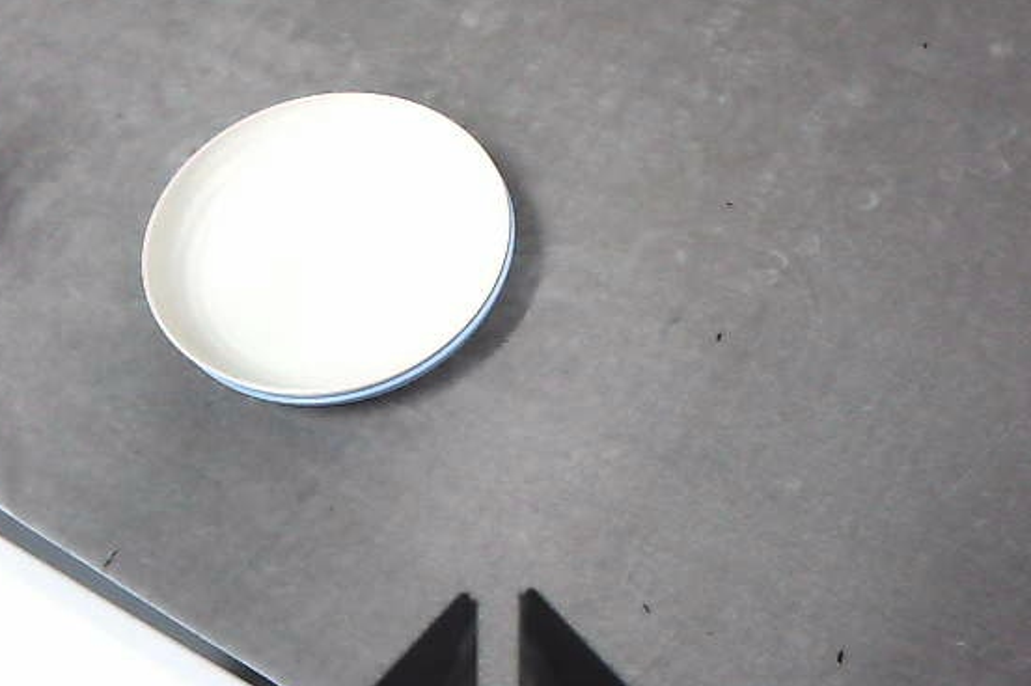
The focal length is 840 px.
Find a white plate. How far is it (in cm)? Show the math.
Position in the image: (327, 248)
Endpoints: (206, 370), (452, 124)
Apparent size = √((452 - 206)² + (370 - 124)²) = 348 px
Actual size ≈ 19.7 cm
Distance = focal length · actual size / apparent size = 840 · 19.7 / 348 = 47.6 cm
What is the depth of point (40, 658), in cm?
40.9
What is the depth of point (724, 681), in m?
0.360
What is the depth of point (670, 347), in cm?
43.6
